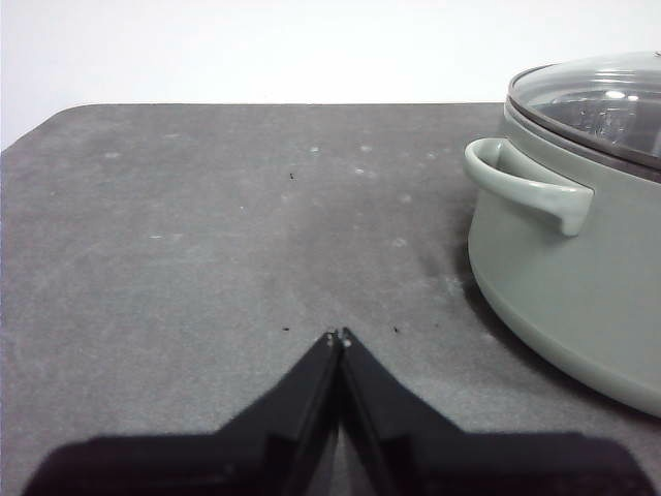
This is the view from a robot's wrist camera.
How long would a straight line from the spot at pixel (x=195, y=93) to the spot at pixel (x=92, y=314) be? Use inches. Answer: Somewhere around 19.8 in.
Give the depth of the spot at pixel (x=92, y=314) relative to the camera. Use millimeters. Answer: The camera is 311 mm from the spot at pixel (x=92, y=314).
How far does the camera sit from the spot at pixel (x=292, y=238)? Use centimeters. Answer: 39.7 cm, roughly.
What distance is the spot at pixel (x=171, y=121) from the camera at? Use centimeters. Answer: That's 65.1 cm.
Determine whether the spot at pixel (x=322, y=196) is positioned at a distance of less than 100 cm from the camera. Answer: Yes
